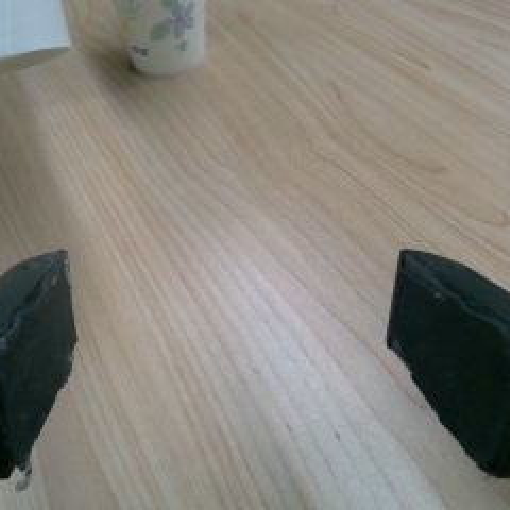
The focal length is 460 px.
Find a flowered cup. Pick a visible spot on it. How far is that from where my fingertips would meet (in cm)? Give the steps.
Where the fingertips would meet: pixel (230, 289), depth: about 11.2 cm
Flowered cup: pixel (162, 24), depth: about 28.9 cm
Forward = object depth - fingertip depth = 28.9 - 11.2 = 17.7 cm
Right of the fingertips: about -2.8 cm
Down from the fingertips: about -15.4 cm
Distance = sqrt(forward^2 + right^2 + down^2) = sqrt(17.7^2 + (-2.8)^2 + (-15.4)^2) = 23.6 cm
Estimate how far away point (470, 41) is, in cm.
30.6
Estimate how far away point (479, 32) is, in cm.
31.1
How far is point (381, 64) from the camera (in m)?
0.302
